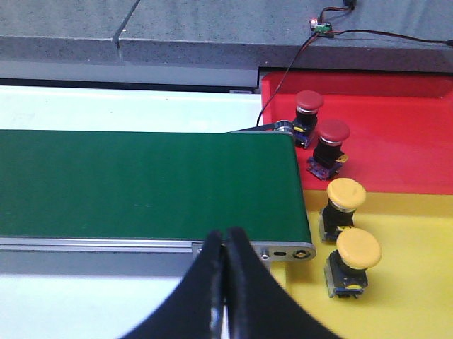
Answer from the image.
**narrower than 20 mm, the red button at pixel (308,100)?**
no

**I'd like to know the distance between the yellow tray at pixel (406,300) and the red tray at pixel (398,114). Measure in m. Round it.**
0.31 m

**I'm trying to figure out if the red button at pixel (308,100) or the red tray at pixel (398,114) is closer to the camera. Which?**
the red button

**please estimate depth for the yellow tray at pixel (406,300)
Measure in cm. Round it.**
35 cm

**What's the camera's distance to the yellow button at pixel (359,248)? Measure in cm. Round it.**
30 cm

